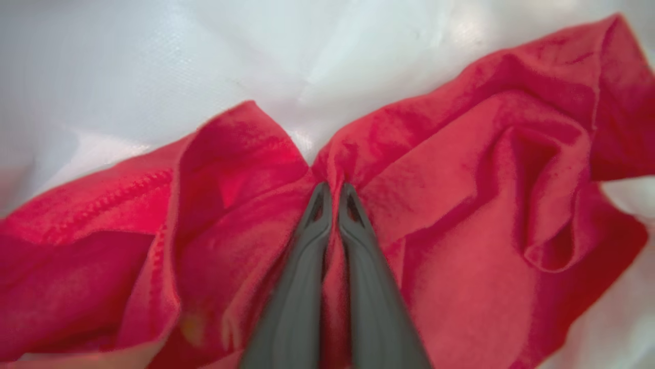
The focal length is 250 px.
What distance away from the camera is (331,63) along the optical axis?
102 millimetres

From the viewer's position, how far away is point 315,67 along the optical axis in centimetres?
10.2

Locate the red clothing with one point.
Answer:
[460,205]
